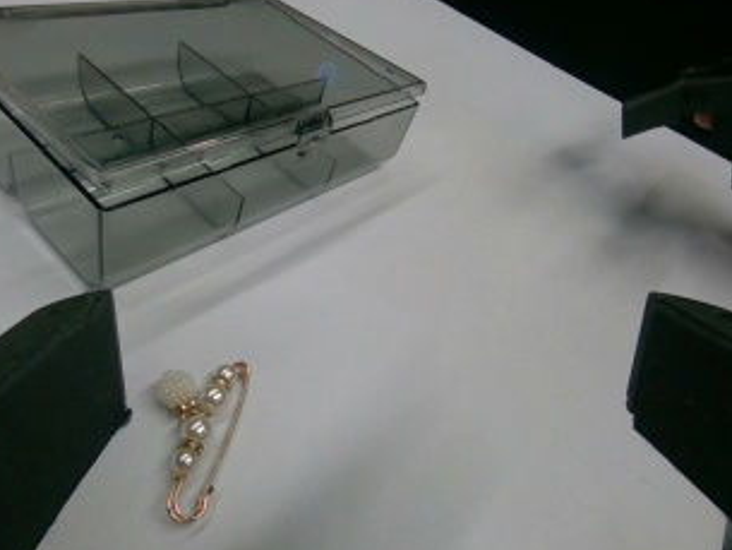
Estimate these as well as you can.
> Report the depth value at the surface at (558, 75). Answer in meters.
Roughly 0.548 m.
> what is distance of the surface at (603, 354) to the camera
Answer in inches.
The camera is 10.3 in from the surface at (603, 354).
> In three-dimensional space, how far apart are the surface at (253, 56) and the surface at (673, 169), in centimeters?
36.7 cm
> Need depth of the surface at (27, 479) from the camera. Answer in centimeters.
6.0 cm.
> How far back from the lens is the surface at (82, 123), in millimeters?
Somewhere near 242 mm.
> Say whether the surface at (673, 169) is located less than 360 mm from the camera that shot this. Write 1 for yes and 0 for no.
0
